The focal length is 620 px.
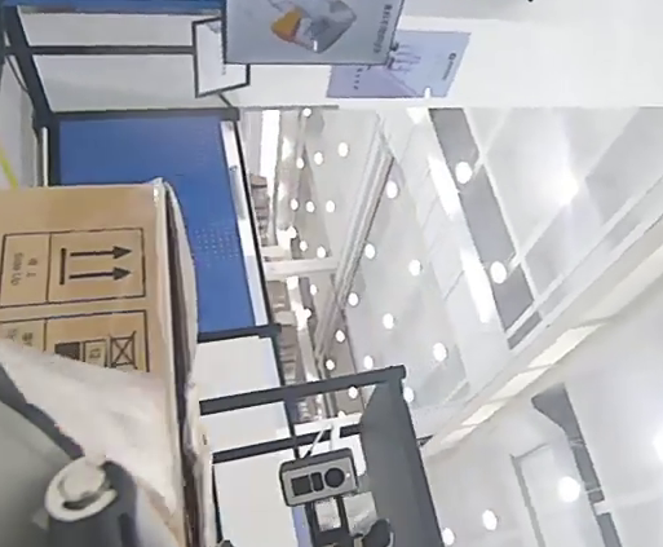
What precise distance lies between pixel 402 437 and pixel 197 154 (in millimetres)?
3215

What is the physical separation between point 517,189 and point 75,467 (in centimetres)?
592.2

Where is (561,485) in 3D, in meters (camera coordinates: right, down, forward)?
(2.114, 1.970, 5.396)

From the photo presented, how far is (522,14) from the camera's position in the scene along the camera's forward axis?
3.85 meters

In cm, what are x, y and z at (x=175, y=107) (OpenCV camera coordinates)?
(-93.7, -100.3, 402.5)

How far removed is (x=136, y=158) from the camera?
3860 millimetres

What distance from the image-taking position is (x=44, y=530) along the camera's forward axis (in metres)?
0.09

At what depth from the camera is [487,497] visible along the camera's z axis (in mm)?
6029

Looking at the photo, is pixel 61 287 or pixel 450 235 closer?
pixel 61 287

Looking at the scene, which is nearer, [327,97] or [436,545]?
[436,545]

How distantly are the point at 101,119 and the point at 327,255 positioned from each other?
262.9 cm

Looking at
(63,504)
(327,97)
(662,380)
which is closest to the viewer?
(63,504)

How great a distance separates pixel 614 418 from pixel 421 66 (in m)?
3.66

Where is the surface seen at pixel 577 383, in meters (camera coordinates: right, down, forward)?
(2.375, 1.066, 5.708)

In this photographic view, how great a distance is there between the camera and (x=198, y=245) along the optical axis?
3.64m

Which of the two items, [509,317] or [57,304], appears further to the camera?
[509,317]

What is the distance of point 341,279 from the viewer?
6.17 meters

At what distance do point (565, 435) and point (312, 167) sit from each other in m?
3.51

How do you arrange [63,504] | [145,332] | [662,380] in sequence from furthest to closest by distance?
1. [662,380]
2. [145,332]
3. [63,504]

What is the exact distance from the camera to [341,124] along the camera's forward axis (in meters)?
5.99

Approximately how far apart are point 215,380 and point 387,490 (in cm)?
223.3

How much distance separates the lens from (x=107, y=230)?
0.828ft

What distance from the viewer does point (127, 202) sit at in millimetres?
262
